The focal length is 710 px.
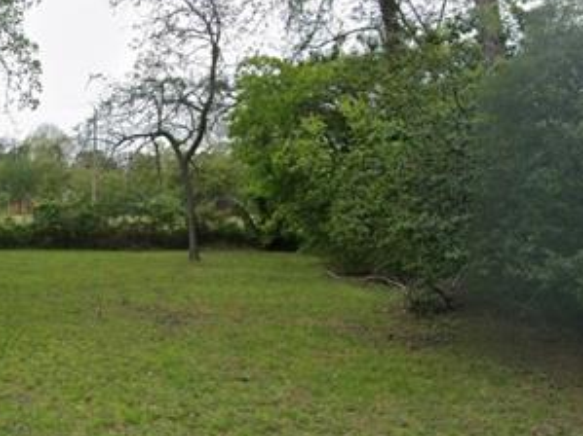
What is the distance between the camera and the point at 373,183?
857 cm

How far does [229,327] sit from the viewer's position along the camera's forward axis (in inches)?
359

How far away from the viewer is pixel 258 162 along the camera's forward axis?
1792 cm

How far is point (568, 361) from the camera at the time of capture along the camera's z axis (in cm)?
747

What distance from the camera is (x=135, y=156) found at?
23213 millimetres

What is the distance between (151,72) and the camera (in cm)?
1901

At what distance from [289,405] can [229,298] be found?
6360 millimetres

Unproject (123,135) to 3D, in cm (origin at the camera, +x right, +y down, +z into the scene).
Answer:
(-507, -240, 2013)

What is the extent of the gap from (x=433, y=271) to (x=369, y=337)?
118 centimetres

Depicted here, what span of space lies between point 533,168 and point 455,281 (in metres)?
1.94

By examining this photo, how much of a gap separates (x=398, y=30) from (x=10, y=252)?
14.8 metres

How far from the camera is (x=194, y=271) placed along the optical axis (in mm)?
16488

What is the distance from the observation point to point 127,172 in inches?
980

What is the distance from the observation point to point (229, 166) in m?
23.9

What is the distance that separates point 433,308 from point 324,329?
1.52 meters

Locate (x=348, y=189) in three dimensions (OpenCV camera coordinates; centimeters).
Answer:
(62, -36, 951)

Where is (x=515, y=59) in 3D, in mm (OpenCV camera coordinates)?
(1980, -1473, 7039)

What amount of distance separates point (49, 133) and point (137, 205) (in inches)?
635
